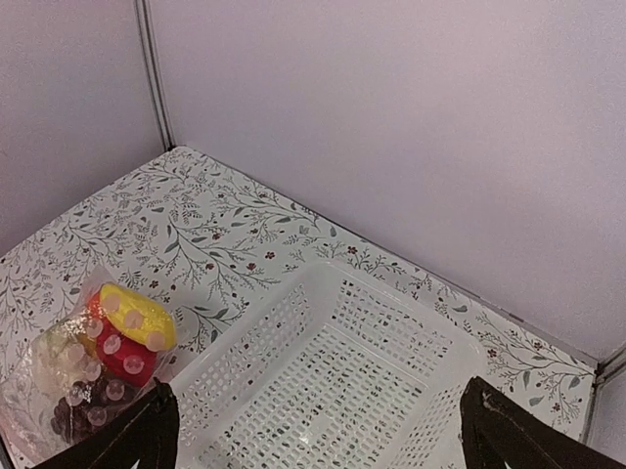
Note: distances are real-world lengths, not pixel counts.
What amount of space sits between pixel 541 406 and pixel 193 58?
928mm

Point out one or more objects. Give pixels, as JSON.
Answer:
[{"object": "empty white mesh basket", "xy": [342, 380]}]

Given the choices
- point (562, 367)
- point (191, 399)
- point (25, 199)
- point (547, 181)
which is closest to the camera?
point (191, 399)

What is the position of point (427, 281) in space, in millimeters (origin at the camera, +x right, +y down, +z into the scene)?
(193, 84, 540)

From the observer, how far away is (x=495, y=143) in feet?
1.235

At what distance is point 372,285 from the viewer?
40.2cm

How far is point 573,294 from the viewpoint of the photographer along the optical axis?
40.0cm

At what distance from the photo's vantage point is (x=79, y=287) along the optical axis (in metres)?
0.510

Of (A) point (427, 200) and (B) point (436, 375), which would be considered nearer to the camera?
(B) point (436, 375)

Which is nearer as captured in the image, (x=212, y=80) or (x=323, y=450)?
(x=323, y=450)

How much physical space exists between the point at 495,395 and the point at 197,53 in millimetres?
772

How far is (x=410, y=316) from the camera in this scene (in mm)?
383

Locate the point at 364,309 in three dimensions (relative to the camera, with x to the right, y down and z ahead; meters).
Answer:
(0.066, 0.101, 0.428)

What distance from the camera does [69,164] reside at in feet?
2.226

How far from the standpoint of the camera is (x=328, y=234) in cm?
62.1

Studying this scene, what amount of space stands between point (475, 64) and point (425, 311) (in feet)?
1.000

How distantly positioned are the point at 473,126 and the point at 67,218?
2.791 feet

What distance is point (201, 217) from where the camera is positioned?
652 millimetres
